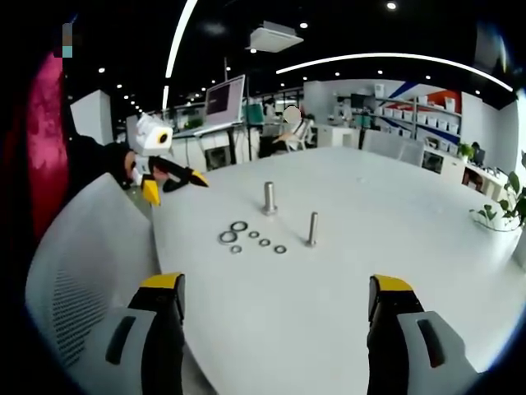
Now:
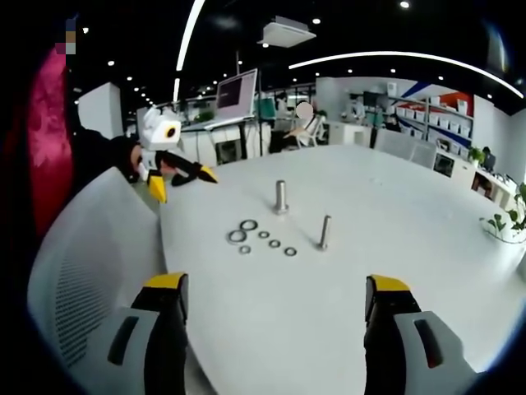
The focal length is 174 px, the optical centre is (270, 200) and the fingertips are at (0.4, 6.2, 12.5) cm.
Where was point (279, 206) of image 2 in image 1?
[267, 207]
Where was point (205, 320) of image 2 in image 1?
[201, 320]
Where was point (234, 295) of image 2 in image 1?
[227, 293]
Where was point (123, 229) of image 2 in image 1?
[118, 233]
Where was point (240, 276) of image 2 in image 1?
[232, 275]
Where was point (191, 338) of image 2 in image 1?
[188, 338]
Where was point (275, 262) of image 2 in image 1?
[266, 261]
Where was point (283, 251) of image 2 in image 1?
[273, 249]
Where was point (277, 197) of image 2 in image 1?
[266, 198]
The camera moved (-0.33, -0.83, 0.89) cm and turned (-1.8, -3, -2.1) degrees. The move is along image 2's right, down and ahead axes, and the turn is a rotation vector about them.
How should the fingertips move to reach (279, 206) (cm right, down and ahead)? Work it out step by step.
Match in image 1: (267, 207)
Lens distortion: small
With the camera's turn undone = (267, 207) rotated by (1.8, 3, 2.1) degrees = (276, 202)
Parallax in y = 202 - 206 = -4 px, too small to triangulate
Depth ≈ 34.6 cm
Right of the camera = (x - centre x) * depth / focal length = (279 - 270) * 34.6 / 174 = 1.8 cm
Down from the camera = (y - centre y) * depth / focal length = (206 - 200) * 34.6 / 174 = 1.2 cm
From the fingertips = (right, down, depth) - fingertips = (1.8, 1.2, 34.6) - (0.4, 6.2, 12.5) = (1.4, -5.0, 22.1) cm
If I closed now, would that point be between the fingertips? no
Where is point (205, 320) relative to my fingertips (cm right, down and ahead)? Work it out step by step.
Match in image 1: (201, 320)
Lens distortion: too large to triangulate
Depth ≈ 15.6 cm
Right of the camera ≈ -7.4 cm
Down from the camera ≈ 13.8 cm
From the fingertips = (right, down, depth) - fingertips = (-7.4, 13.8, 15.6) - (0.4, 6.2, 12.5) = (-7.8, 7.6, 3.1) cm
If I closed now, would that point be between the fingertips? no
